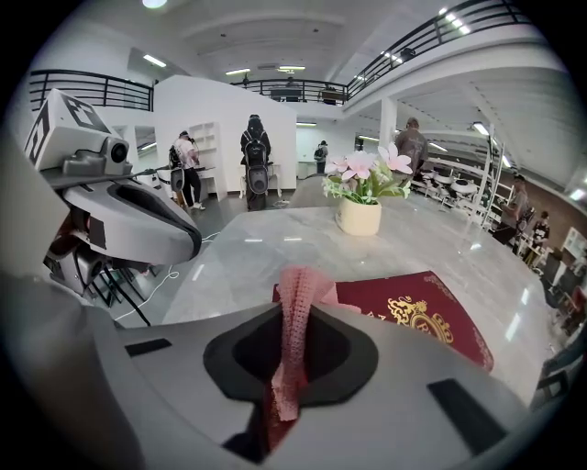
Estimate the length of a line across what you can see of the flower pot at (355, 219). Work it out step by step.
True size ≈ 7.1 cm
Opposite edges: (355, 235), (360, 205)
Size in the image = sqrt((360 - 355)^2 + (235 - 205)^2) = 30 px
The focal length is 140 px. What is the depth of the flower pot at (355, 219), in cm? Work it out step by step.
Distance = focal length * true size / size in the image = 140 * 7.1 / 30 = 33.1 cm
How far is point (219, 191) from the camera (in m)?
3.110
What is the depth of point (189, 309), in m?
0.149
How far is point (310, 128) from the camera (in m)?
3.978
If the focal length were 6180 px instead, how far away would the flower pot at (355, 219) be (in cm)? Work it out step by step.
Distance = focal length * true size / size in the image = 6180 * 7.1 / 30 = 1462.6 cm
